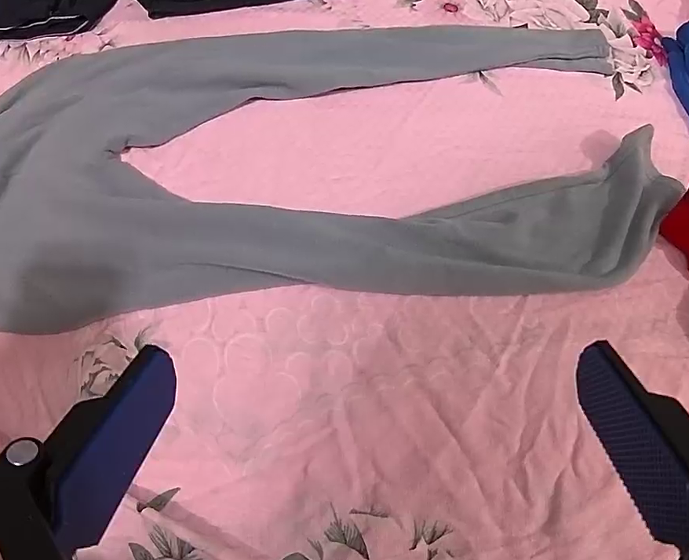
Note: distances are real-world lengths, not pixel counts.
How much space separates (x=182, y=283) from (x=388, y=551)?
0.228 m

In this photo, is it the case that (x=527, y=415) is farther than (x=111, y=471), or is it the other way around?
(x=527, y=415)

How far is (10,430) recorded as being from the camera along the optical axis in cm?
29.7

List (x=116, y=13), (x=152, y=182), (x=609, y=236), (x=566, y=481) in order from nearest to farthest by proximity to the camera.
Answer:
(x=566, y=481)
(x=609, y=236)
(x=152, y=182)
(x=116, y=13)

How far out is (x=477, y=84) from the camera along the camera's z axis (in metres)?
0.402

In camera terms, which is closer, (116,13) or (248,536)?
(248,536)

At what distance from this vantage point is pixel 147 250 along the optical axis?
0.350m

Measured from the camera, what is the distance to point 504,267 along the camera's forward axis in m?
0.325

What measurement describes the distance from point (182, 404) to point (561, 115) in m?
0.389

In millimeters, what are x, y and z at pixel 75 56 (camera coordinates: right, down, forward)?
(-319, -244, 454)

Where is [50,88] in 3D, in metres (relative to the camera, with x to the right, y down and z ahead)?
(-0.336, -0.199, 0.438)

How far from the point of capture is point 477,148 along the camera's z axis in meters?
0.377

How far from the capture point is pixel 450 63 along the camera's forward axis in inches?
16.06

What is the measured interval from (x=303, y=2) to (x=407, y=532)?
0.495 metres

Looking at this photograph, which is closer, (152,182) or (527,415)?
(527,415)

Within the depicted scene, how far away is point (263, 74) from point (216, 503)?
0.361 meters

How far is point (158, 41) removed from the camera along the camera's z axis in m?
0.455

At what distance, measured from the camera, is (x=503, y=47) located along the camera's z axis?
16.14 inches

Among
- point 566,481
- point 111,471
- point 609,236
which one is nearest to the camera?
point 111,471

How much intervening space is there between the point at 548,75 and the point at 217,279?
35.0 centimetres

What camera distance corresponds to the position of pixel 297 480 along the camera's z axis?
11.03 inches

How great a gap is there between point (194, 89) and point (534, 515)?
1.464ft

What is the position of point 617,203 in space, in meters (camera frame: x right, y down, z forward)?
(0.216, -0.055, 0.336)
